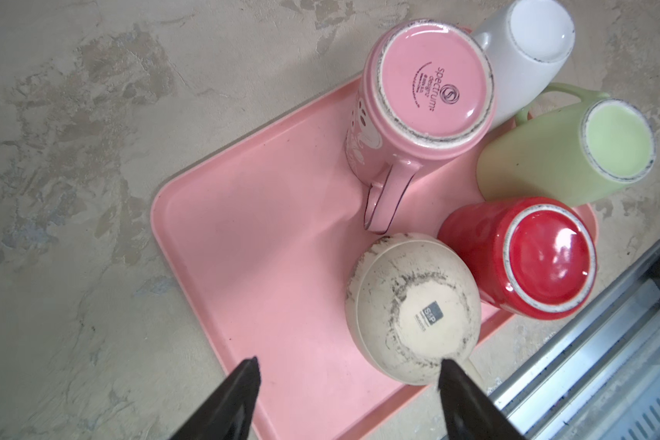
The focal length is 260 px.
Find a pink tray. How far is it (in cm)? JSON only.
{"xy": [255, 238], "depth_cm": 24.5}
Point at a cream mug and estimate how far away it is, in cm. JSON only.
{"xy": [415, 309], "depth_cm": 16.4}
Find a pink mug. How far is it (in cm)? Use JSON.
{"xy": [434, 86], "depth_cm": 15.9}
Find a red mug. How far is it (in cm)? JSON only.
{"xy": [549, 257], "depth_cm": 18.3}
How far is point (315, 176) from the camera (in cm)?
25.8
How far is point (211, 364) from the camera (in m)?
0.231
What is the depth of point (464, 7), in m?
0.306
